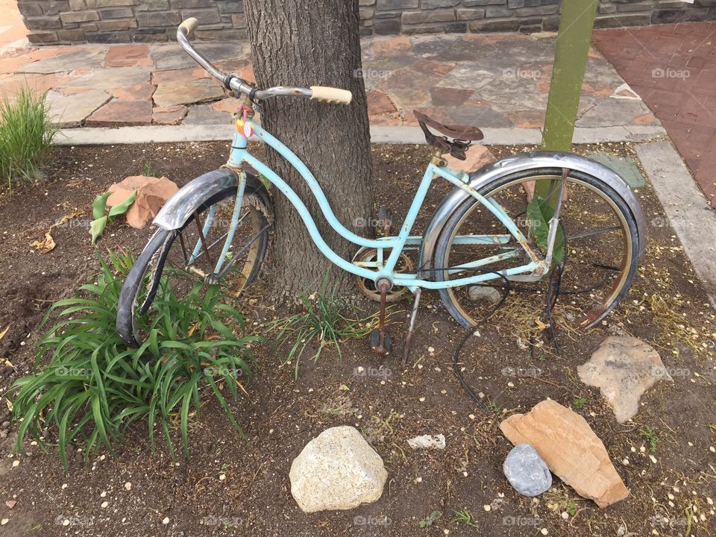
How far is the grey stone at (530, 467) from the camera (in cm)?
186.5
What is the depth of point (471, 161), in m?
3.37
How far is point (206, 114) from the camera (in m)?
4.21
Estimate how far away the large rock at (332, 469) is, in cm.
187.8
